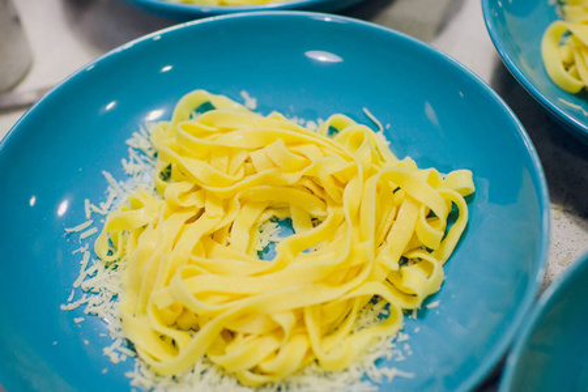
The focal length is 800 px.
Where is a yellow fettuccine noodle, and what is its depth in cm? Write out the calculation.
Pixel: (307, 268)
Edges: (98, 255), (467, 211)
Apparent size = sqrt((467 - 98)**2 + (255 - 211)**2) = 372 px
Real size ~ 15.0 cm
Depth = focal length * real size / apparent size = 800 * 15.0 / 372 = 32.3 cm
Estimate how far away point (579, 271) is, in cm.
27.3
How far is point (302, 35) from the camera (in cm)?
38.5
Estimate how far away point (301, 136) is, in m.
0.354
